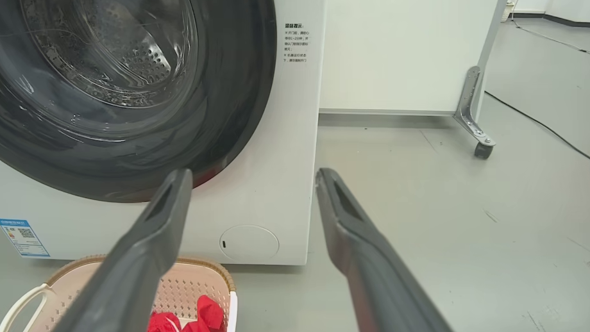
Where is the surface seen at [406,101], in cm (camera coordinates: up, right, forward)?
(22.2, 38.0, 112.6)

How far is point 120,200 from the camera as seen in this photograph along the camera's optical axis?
48.8cm

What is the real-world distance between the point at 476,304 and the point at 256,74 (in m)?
0.584

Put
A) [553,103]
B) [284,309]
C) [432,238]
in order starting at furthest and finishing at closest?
[553,103] → [432,238] → [284,309]

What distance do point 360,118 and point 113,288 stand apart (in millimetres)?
1207

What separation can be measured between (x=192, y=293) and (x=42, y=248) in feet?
1.182

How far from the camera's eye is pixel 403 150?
1.104 metres

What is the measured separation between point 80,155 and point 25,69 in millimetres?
147

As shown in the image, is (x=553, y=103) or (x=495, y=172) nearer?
(x=495, y=172)

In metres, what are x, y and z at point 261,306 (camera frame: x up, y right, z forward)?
(-0.262, -0.062, 0.584)

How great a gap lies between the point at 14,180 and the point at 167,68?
346 millimetres

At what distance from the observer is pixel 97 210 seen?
536 mm

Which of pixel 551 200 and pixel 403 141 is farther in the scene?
pixel 403 141

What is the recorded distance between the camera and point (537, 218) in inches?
32.33

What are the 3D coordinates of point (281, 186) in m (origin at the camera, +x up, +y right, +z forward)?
(-0.033, -0.023, 0.528)

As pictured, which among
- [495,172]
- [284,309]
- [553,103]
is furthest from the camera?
[553,103]

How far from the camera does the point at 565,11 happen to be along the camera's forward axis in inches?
99.82

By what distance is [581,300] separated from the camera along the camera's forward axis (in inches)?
24.65

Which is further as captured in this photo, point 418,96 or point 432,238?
point 418,96

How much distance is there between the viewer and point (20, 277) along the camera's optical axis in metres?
0.621

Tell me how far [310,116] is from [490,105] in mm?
1262

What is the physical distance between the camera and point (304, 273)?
2.137ft

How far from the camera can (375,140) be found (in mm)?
1170
